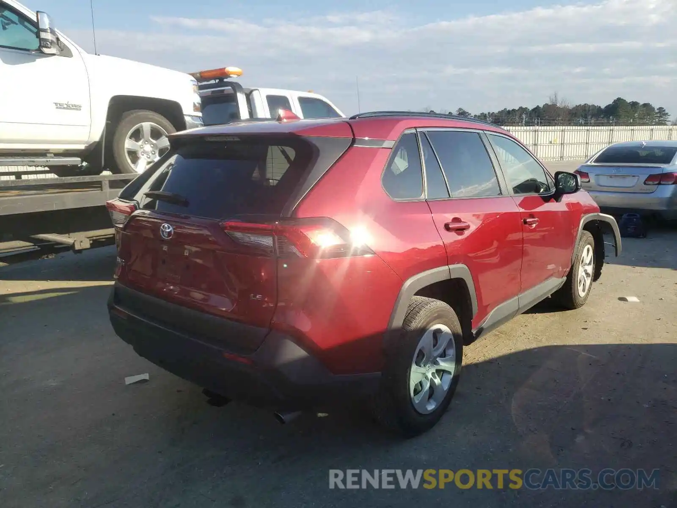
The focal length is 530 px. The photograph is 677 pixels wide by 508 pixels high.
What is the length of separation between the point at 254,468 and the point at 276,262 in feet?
4.00

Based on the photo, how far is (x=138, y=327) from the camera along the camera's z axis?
117 inches

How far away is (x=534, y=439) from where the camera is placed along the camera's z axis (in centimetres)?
312

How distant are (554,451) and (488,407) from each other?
0.55 meters

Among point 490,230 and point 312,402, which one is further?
point 490,230

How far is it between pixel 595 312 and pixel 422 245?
10.5ft

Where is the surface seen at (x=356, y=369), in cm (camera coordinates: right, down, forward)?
(9, 58, 268)

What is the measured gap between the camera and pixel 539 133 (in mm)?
27594

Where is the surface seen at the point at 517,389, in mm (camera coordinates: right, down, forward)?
(1254, 946, 3725)

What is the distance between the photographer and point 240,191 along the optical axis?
2.69m

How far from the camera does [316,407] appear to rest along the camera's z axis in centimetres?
263

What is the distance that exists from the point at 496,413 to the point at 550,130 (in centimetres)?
2780

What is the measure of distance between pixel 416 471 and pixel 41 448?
84.2 inches

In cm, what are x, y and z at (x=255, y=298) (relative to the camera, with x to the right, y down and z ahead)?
(-39, 21, 250)

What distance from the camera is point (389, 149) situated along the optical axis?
2953 mm

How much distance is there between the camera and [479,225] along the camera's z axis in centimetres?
341

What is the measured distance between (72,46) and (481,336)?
513 centimetres

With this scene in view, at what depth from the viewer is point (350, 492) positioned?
2703 mm

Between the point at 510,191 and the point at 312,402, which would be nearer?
the point at 312,402

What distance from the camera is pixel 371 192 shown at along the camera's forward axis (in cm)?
276

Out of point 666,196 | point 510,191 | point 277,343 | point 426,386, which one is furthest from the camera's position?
point 666,196

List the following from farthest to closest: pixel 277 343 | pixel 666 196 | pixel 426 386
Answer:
1. pixel 666 196
2. pixel 426 386
3. pixel 277 343

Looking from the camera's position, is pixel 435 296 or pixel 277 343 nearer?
pixel 277 343
